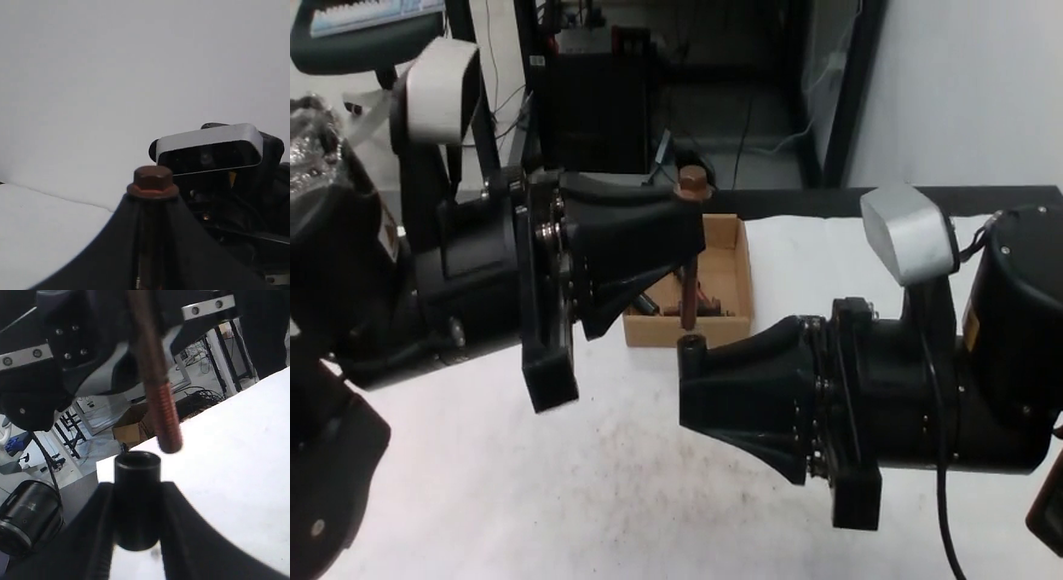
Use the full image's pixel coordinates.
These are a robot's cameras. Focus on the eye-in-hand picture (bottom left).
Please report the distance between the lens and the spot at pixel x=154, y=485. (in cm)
~10.8 centimeters
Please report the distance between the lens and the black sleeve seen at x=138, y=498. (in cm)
~10.6 centimeters
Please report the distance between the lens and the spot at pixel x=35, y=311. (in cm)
~15.1 centimeters
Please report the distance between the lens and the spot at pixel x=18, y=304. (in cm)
~17.9 centimeters
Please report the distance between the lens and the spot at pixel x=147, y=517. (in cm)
~10.8 centimeters
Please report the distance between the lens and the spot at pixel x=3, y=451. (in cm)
~234.0 centimeters
